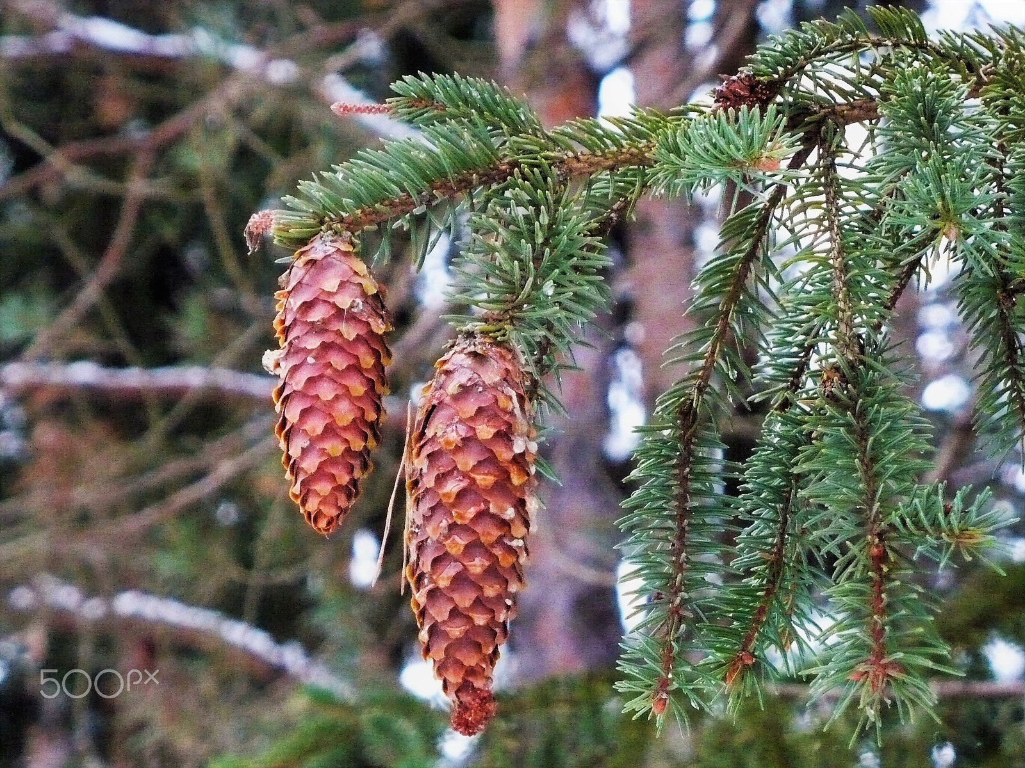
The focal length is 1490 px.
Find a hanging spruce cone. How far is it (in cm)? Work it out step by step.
Location: (471, 517)
Endpoints: (461, 732), (476, 336)
Span in the image = sqrt((476 - 461)**2 + (732 - 336)**2) = 396 px
True span ~ 11.8 cm
Depth = focal length * true span / span in the image = 1490 * 11.8 / 396 = 44.4 cm
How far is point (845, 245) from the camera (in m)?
0.450
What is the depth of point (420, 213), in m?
0.453
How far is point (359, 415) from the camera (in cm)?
45.2
